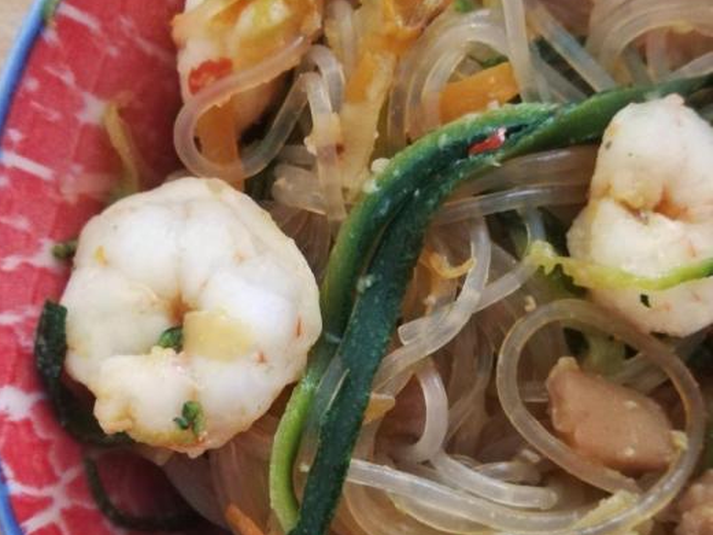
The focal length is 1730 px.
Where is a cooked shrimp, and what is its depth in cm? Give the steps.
Location: (188, 314)
Edges: (166, 446), (210, 180)
Size in the image = sqrt((210 - 166)^2 + (446 - 180)^2) = 270 px
Real size ≈ 3.4 cm
Depth = focal length * real size / size in the image = 1730 * 3.4 / 270 = 21.8 cm
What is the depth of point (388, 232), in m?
0.227
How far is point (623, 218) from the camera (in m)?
0.218
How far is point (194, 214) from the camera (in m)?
0.218
